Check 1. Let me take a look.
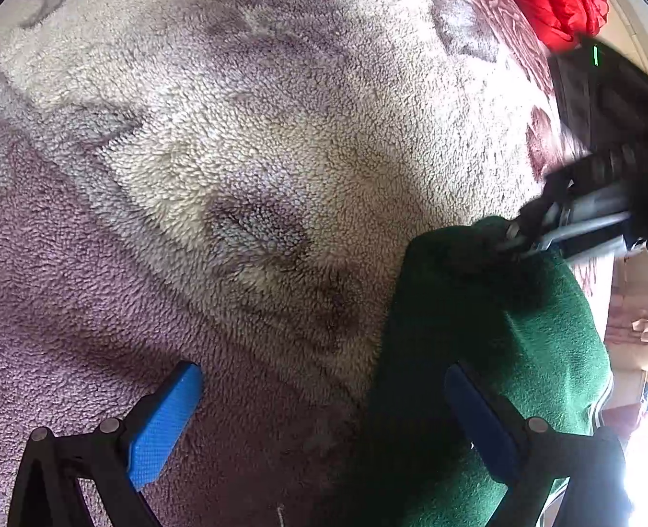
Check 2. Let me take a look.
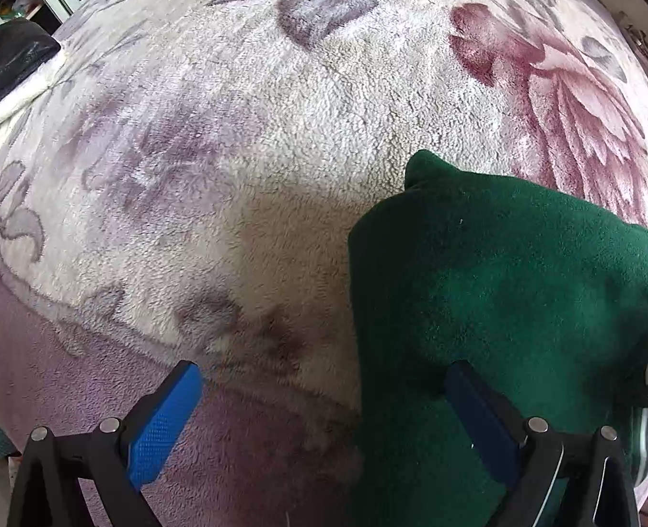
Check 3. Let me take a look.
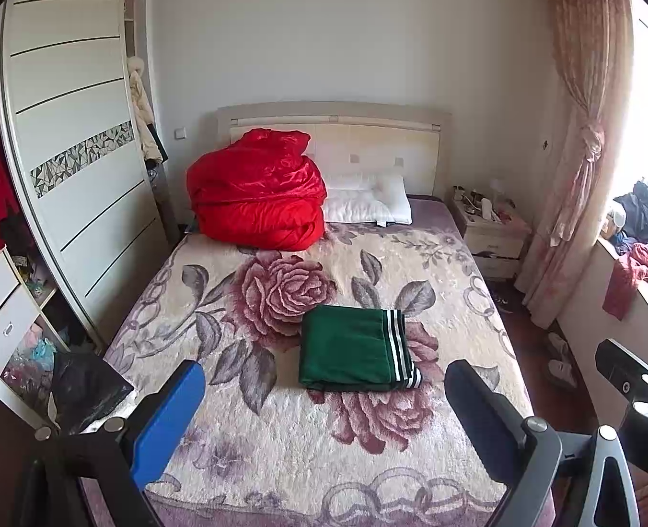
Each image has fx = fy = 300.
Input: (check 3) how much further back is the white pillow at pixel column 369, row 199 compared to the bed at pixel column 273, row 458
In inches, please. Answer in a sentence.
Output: Taking the bed at pixel column 273, row 458 as the reference, the white pillow at pixel column 369, row 199 is farther away by 35.8 inches.
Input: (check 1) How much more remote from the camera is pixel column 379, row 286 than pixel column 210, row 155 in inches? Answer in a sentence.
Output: Compared with pixel column 210, row 155, pixel column 379, row 286 is farther from the lens by 1.6 inches.
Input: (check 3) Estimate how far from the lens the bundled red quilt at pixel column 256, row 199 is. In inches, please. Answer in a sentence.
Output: The bundled red quilt at pixel column 256, row 199 appears at a camera distance of 45.8 inches.
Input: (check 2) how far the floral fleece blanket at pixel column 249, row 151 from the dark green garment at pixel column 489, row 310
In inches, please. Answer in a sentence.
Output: From the floral fleece blanket at pixel column 249, row 151 to the dark green garment at pixel column 489, row 310 it is 7.3 inches.
